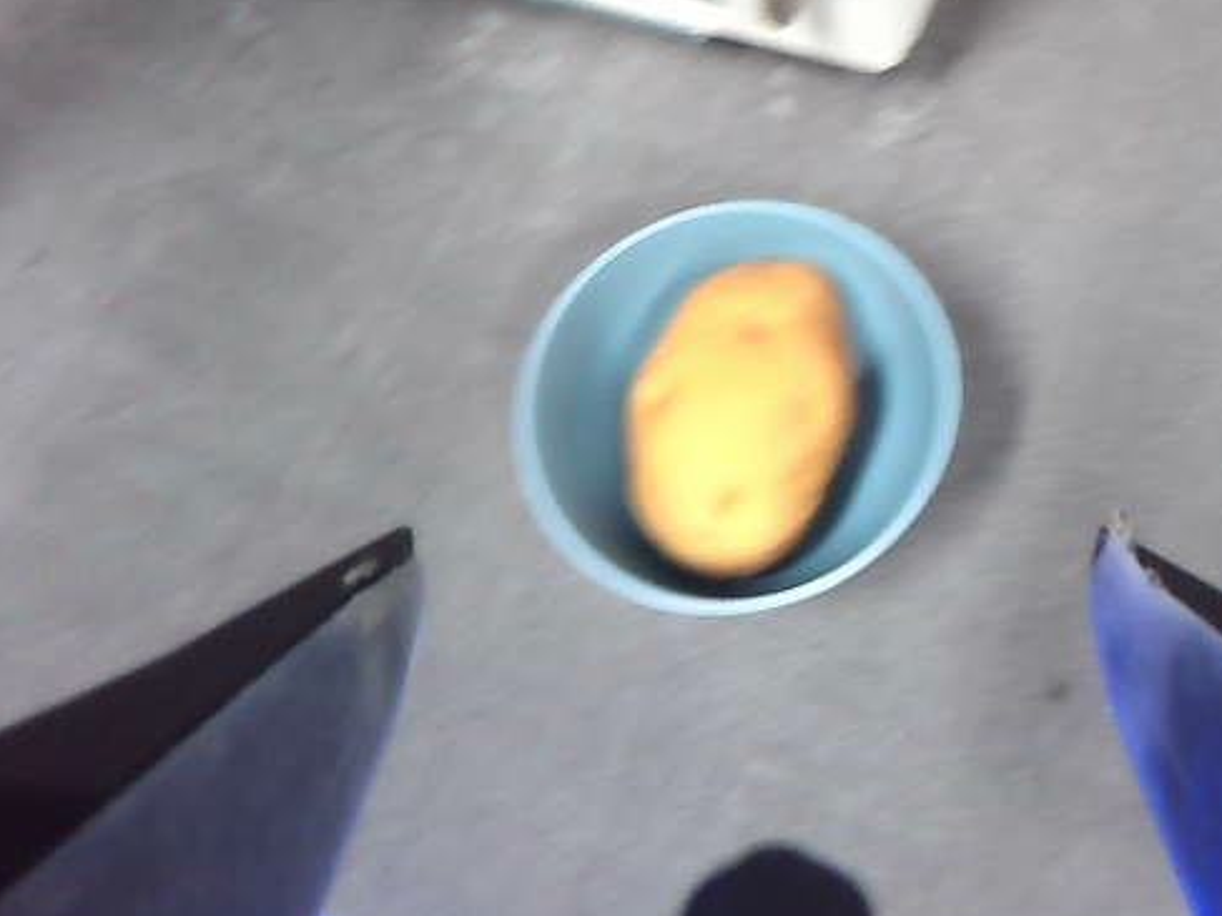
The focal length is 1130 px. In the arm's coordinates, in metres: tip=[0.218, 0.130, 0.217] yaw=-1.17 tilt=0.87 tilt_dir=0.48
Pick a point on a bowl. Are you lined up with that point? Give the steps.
Bowl: at (914, 347)
Spot straight below the gripper: (817, 790)
Error right in the image ≈ 0.032 m
Error up in the image ≈ 0.115 m
Image right, in the arm's axes = (cos(yaw), sin(yaw)) = (cos(-1.17), sin(-1.17)) = (0.390, -0.921)
Image up, in the arm's axes = (-sin(yaw), cos(yaw)) = (0.921, 0.390)
Move = error right * image right + error up * image up = 0.032 * (0.390, -0.921) + 0.115 * (0.921, 0.390) = (0.118, 0.015) m
Goal = tip + move = (0.218, 0.130) + (0.118, 0.015) = (0.336, 0.145) m
Distance to move = sqrt(0.118^2 + 0.015^2) = 0.119 m
Lined up (within 0.02 m)? 0.119 >= 0.02, so no
